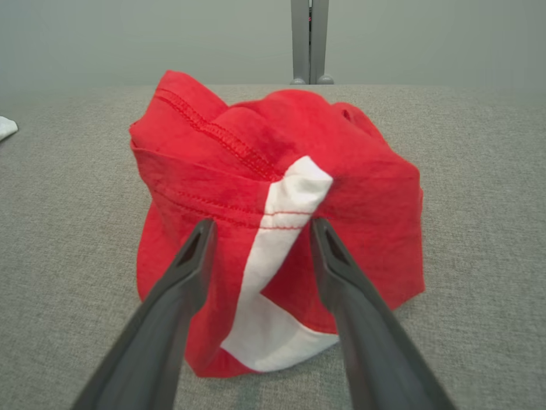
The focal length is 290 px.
[request] Depth to point (12,258), please. Give it in cm. Answer in a sentence.
[reply] The camera is 19.1 centimeters from point (12,258).
[request] What's the as-the-crow-flies distance from point (485,95) to point (122,52)? Give it in cm. Tell me briefly.
[reply] About 65.5 centimeters, straight-line.
[request] Is point (72,125) more distant from the camera than 50 centimeters?
[reply] No.
[request] Which is the far one, point (495,256) or point (157,14)? Answer in a sentence.
[reply] It would be point (157,14).
[request] distance camera point (122,52)
Give it in cm. Answer in a sentence.
[reply] I'd say 59.2 centimeters.
